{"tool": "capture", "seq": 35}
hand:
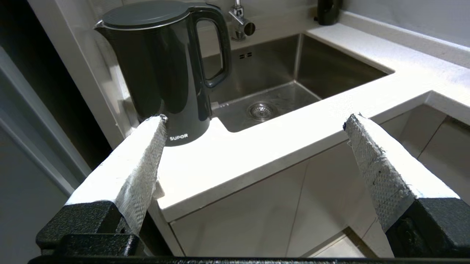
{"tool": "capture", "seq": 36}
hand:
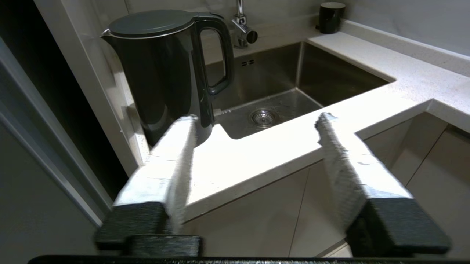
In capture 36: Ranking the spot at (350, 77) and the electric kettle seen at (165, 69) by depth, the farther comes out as the spot at (350, 77).
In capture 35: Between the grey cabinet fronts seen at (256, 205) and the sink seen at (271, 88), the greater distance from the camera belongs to the sink.
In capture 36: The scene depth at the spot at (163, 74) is 35.7 centimeters.
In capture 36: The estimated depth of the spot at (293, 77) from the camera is 99.4 centimeters.
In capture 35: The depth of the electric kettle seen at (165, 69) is 35.5 centimeters.
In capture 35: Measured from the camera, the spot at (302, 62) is 95.4 centimeters away.
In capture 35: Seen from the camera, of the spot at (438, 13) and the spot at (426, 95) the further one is the spot at (438, 13).
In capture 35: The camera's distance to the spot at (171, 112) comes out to 40.6 centimeters.
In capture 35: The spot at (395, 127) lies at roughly 64.6 centimeters from the camera.
